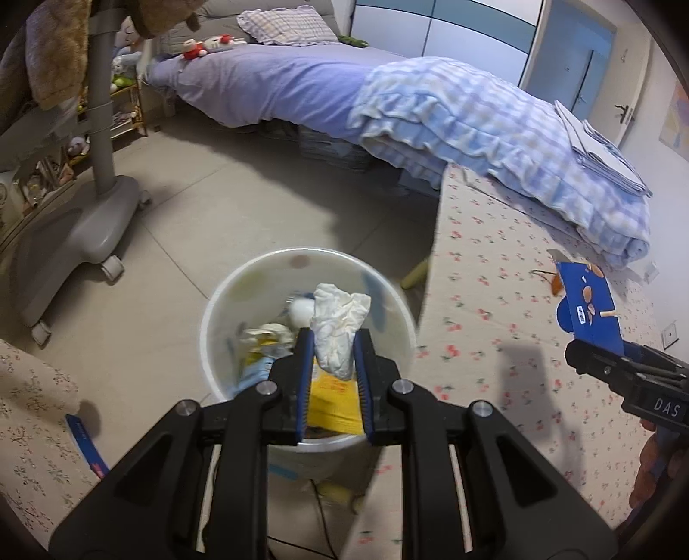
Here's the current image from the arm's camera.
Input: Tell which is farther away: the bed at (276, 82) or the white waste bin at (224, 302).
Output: That would be the bed.
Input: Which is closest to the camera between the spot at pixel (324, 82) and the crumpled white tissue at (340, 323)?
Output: That's the crumpled white tissue at (340, 323).
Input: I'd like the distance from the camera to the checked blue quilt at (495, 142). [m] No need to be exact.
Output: 0.36 meters from the camera.
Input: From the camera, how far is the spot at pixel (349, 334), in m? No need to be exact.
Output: About 0.12 meters from the camera.
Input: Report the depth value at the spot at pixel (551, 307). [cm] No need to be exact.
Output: Estimated at 25 centimeters.
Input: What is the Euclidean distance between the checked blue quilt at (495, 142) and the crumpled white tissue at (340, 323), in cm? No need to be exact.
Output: About 44 centimeters apart.
